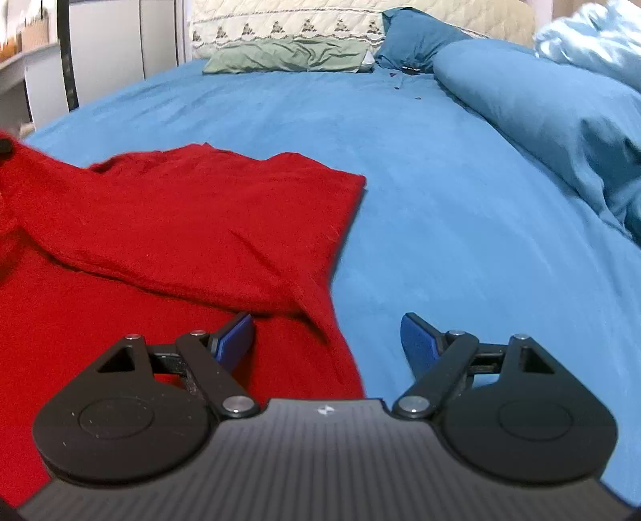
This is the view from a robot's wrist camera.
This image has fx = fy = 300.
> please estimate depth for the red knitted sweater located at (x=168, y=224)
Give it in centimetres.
21.4 centimetres
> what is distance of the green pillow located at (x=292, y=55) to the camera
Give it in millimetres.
898 millimetres
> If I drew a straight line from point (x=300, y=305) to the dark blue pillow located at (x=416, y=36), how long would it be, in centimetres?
127.8 centimetres
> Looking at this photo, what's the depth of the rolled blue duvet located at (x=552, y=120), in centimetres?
27.2 centimetres
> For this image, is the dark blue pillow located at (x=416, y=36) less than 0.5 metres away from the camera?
no
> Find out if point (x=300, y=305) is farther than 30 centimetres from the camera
no
